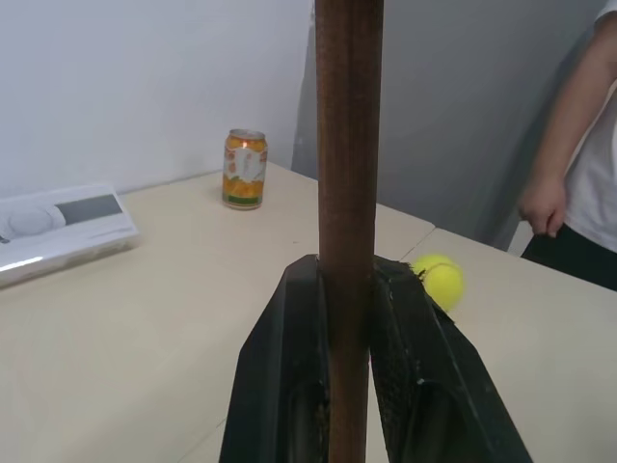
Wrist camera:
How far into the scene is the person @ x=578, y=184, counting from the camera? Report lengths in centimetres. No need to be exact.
76
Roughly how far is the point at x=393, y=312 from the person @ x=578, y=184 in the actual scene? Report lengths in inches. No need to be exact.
34
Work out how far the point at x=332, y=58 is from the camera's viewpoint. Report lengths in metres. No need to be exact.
0.07
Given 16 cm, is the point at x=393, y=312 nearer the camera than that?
yep
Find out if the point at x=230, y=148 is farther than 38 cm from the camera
yep
